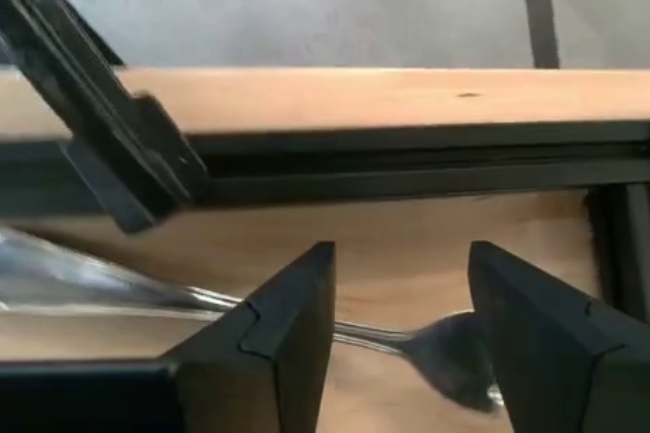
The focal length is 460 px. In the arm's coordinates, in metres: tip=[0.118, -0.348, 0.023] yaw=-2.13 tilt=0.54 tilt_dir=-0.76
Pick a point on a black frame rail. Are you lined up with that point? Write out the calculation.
Black frame rail: pixel (398, 167)
Spot straight below the gripper: (390, 257)
Error right in the image: about 0.000 m
Error up in the image: about 0.025 m
Image right, in the arm's axes = (cos(yaw), sin(yaw)) = (cos(-2.13), sin(-2.13)) = (-0.531, -0.848)
Image up, in the arm's axes = (-sin(yaw), cos(yaw)) = (0.848, -0.531)
Move = error right * image right + error up * image up = 0.000 * (-0.531, -0.848) + 0.025 * (0.848, -0.531) = (0.021, -0.013) m
New position = tip + move = (0.118, -0.348) + (0.021, -0.013) = (0.139, -0.361) m
Length of the move = sqrt(0.021^2 + (-0.013)^2) = 0.025 m
Lined up (within 0.02 m)? 0.025 >= 0.02, so no
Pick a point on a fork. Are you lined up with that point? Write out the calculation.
Fork: pixel (189, 305)
Spot straight below the gripper: (390, 257)
Error right in the image: about -0.056 m
Error up in the image: about -0.013 m
Image right, in the arm's axes = (cos(yaw), sin(yaw)) = (cos(-2.13), sin(-2.13)) = (-0.531, -0.848)
Image up, in the arm's axes = (-sin(yaw), cos(yaw)) = (0.848, -0.531)
Move = error right * image right + error up * image up = -0.056 * (-0.531, -0.848) + (-0.013) * (0.848, -0.531) = (0.019, 0.054) m
New position = tip + move = (0.118, -0.348) + (0.019, 0.054) = (0.137, -0.294) m
Length of the move = sqrt(0.019^2 + 0.054^2) = 0.057 m
Lined up (within 0.02 m)? 0.057 >= 0.02, so no
